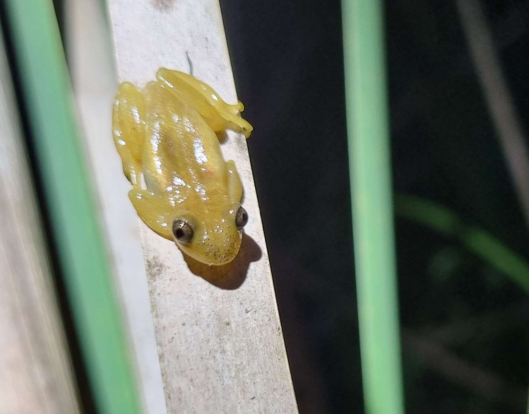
Operator: What's the camera depth reading for the yellow frog? Roughly is fine. Don't use digits.
Robot: Six centimetres.
Operator: The spot at x=189, y=6 is how far from the camera? Roughly is fine. Don't use digits.
Robot: Six centimetres.
Operator: Estimate depth: the spot at x=213, y=58. Roughly is fine. Don't use digits.
Robot: Six centimetres.
